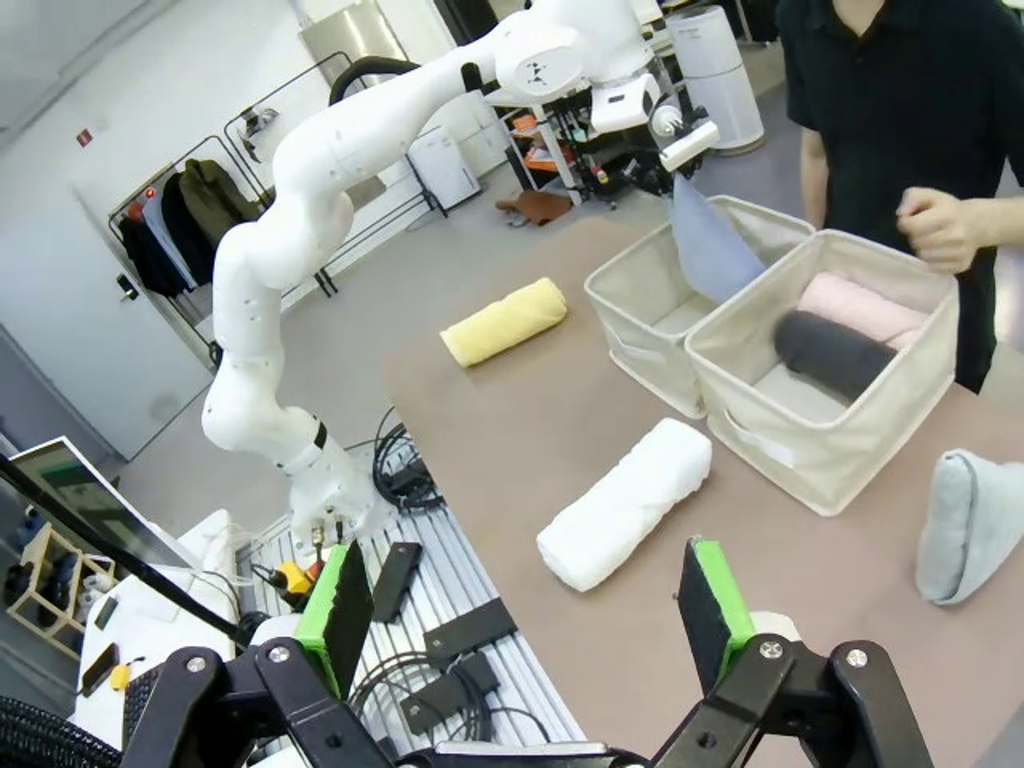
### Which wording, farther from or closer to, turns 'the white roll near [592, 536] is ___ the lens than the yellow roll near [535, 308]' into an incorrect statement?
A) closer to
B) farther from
B)

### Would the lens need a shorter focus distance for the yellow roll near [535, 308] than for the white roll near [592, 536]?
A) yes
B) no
B)

